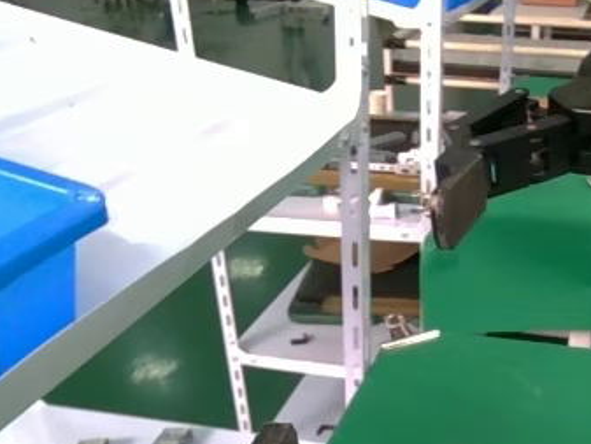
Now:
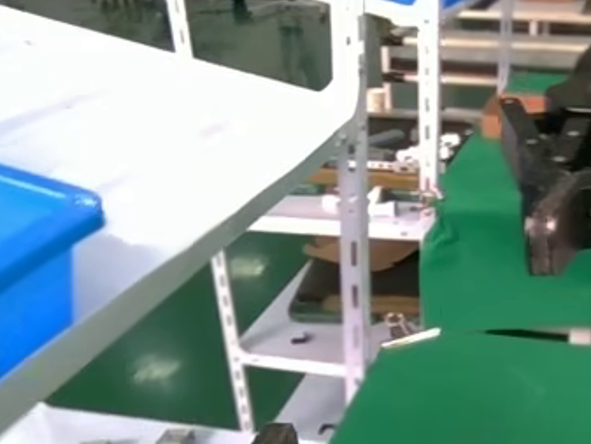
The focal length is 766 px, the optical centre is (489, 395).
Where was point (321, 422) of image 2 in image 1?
[320, 422]
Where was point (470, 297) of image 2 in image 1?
[470, 299]
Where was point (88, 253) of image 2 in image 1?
[90, 250]
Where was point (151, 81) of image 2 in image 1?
[154, 80]
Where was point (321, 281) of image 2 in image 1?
[321, 282]
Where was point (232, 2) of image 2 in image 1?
[235, 3]
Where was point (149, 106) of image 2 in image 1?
[152, 104]
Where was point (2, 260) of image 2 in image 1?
[5, 255]
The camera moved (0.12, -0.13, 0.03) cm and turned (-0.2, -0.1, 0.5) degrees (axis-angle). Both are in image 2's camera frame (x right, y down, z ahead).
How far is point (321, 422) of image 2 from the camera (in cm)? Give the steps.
Match in image 1: (320, 422)
Lens distortion: small
Corrected for the turn = (320, 422) rotated by (0.2, 0.1, -0.5) degrees = (322, 421)
Shift in x = 322 - 321 = 1 px, too small to triangulate
Depth by eye ≈ 186.1 cm
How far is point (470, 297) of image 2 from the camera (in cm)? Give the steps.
Match in image 1: (470, 299)
Lens distortion: small
Corrected for the turn = (470, 299) rotated by (0.2, 0.1, -0.5) degrees = (470, 296)
Shift in y = 296 - 297 = -1 px, too small to triangulate
Depth by eye ≈ 136.4 cm
